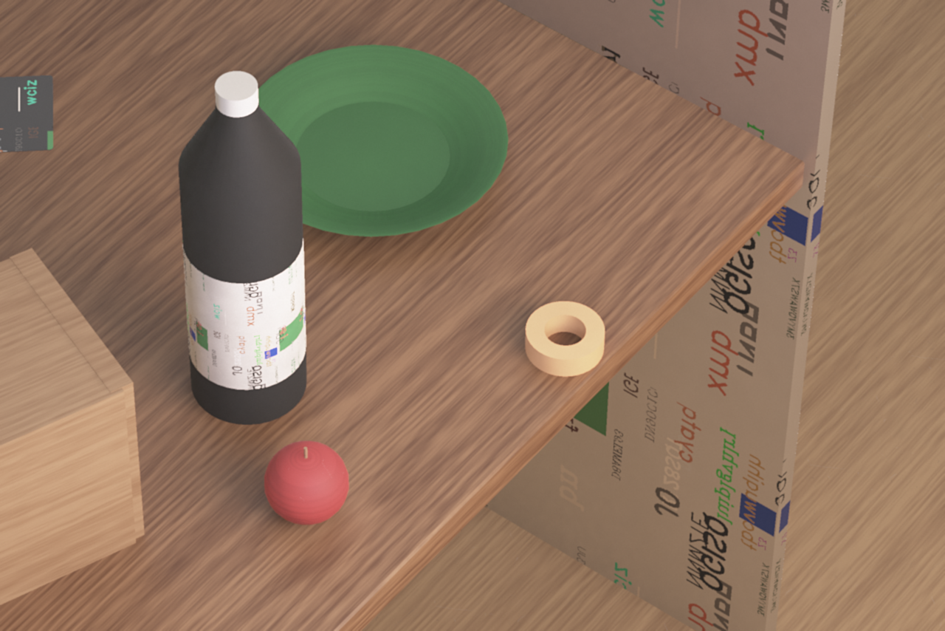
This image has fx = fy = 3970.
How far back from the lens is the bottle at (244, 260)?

2.85 m

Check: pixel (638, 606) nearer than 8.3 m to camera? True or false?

true

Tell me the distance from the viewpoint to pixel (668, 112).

3.22 m

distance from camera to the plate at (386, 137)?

3.19 m

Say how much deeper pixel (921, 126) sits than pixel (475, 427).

1.16 m

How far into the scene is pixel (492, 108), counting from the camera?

3.19 m

